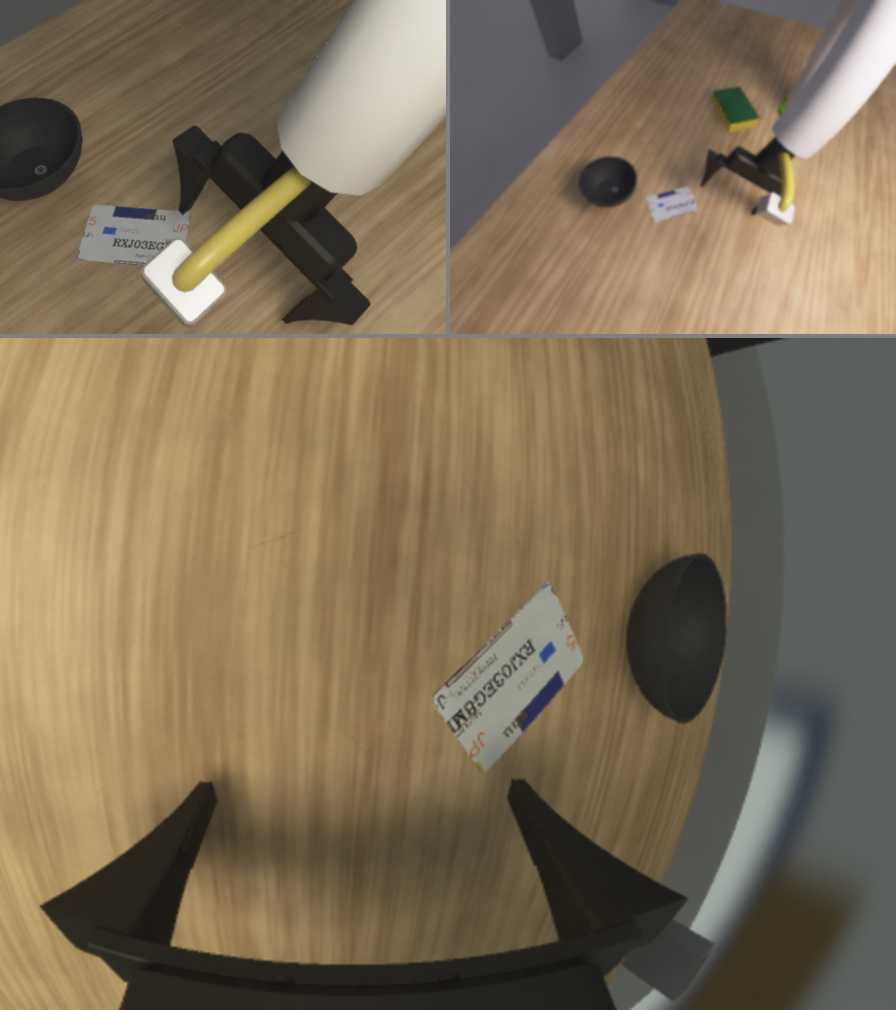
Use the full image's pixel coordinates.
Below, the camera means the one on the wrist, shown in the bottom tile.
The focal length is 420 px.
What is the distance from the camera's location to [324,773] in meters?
0.161

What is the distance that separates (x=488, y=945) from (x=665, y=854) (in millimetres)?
241

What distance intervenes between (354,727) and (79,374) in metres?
0.176

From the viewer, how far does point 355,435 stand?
0.140 m

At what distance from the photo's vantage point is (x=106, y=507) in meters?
0.097

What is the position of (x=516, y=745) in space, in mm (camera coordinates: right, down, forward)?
(36, 37, 216)

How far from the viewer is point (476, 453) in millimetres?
170

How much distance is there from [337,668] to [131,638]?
0.254 feet

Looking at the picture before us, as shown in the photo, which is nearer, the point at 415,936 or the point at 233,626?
the point at 233,626

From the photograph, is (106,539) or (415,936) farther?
(415,936)

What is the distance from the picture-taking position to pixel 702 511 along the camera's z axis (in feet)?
0.984

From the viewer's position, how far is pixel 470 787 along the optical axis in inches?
8.06

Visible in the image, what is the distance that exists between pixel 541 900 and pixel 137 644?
29.0 centimetres

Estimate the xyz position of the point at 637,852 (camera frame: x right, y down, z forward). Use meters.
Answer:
(0.177, 0.163, 0.338)

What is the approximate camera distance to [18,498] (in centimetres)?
7.7

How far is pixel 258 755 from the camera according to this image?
145mm

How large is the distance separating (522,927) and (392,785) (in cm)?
18.1

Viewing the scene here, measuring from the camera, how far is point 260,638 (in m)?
0.137

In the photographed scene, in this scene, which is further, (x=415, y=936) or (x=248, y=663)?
(x=415, y=936)

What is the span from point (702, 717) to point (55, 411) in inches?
19.25

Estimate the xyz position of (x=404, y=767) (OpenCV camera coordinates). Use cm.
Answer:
(-1.8, 4.1, 18.1)
